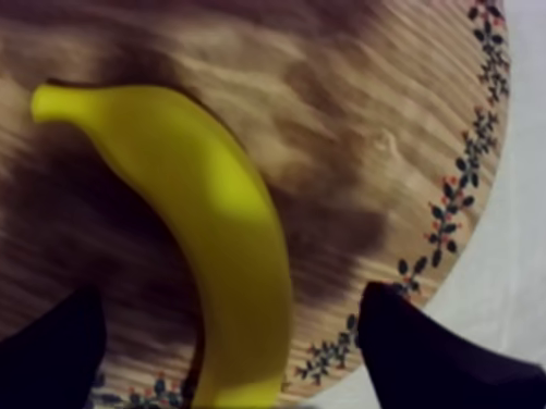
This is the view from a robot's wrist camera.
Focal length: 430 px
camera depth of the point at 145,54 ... 128 millimetres
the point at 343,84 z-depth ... 154 millimetres
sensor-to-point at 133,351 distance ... 149 millimetres
